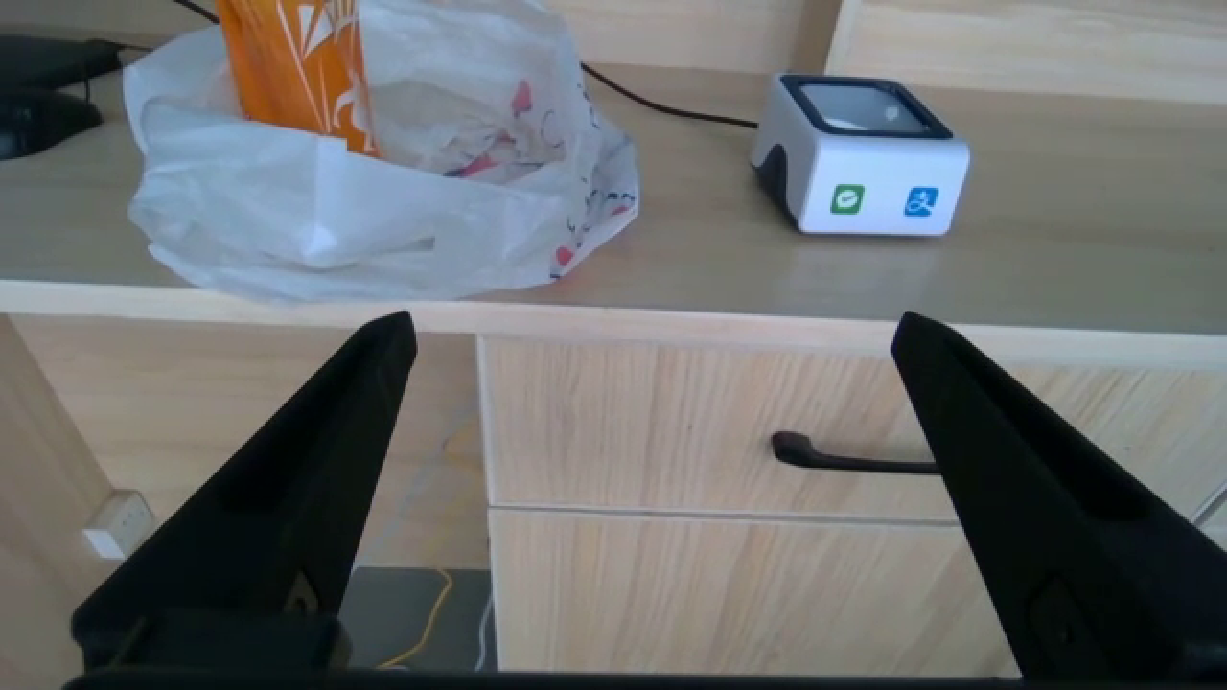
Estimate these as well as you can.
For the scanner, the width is 0.13 m.
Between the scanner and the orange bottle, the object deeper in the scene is the scanner.
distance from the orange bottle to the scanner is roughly 0.29 m
